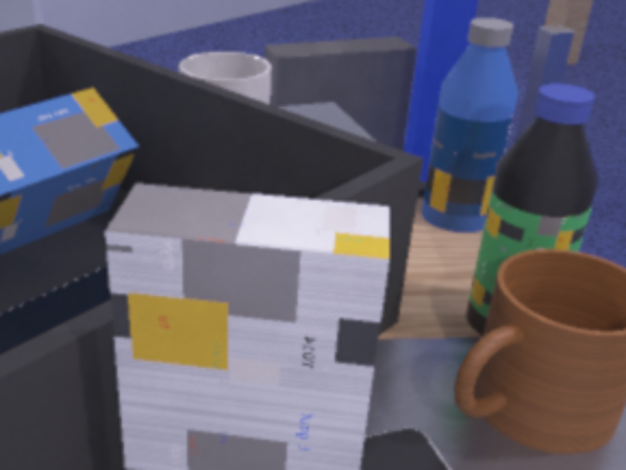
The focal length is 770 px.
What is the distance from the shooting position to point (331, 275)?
246 millimetres

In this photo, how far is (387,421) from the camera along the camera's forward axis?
443mm

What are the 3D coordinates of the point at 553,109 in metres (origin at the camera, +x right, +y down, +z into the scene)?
(0.134, -0.070, 0.451)

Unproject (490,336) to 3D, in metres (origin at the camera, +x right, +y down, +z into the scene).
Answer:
(0.090, 0.052, 0.401)

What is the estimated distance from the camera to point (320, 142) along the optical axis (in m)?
0.499

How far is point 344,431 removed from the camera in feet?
0.914

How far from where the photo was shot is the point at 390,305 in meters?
0.507

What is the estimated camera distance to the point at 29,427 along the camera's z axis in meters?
0.292

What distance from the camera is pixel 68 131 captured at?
0.548 metres

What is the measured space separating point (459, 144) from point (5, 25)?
1.232 m

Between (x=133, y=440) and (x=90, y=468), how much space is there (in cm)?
5.4

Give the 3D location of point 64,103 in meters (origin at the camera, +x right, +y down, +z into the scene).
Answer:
(-0.184, -0.097, 0.561)

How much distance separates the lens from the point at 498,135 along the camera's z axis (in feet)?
1.983

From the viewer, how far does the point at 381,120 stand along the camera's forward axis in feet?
6.908
